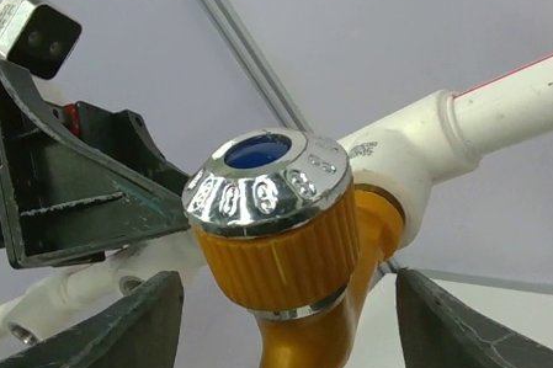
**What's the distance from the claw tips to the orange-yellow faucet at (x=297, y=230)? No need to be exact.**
Around 4 cm

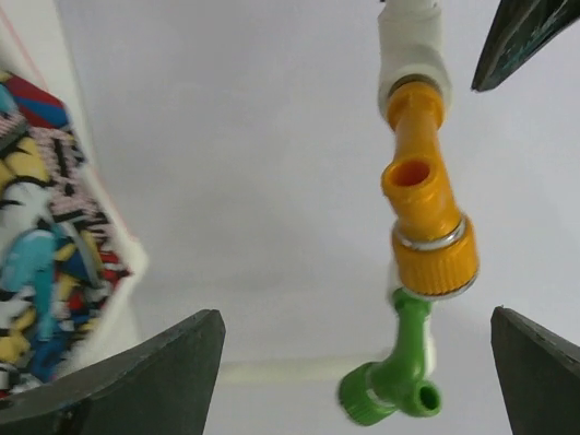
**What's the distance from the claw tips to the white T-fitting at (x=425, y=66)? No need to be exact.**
Around 15 cm

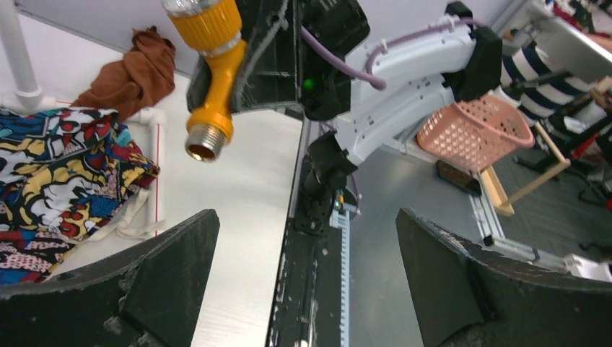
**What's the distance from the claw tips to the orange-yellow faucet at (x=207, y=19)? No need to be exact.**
Around 12 cm

